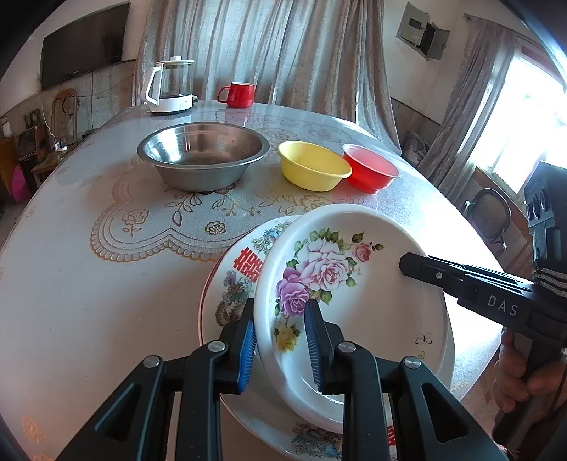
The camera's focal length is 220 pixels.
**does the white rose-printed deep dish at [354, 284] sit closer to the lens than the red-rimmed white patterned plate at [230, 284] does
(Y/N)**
N

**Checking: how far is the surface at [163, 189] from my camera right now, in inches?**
9.6 inches, roughly.

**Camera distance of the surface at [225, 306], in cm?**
The camera is 12.4 centimeters from the surface at [225, 306].

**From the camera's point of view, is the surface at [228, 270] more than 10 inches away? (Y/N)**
N

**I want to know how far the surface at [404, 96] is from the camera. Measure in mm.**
The depth is 1819 millimeters.

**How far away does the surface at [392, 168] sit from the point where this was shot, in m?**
Close to 0.353 meters.

